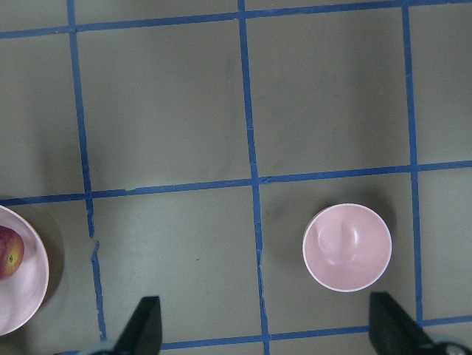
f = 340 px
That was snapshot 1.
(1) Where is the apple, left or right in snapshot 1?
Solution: left
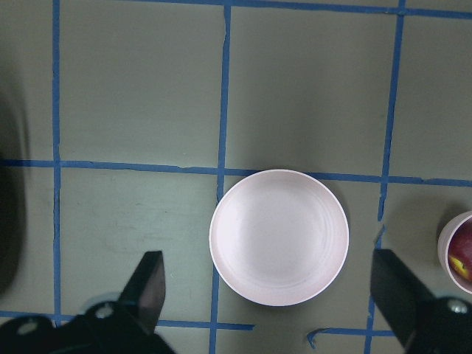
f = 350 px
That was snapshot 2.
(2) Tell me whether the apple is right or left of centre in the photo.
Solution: right
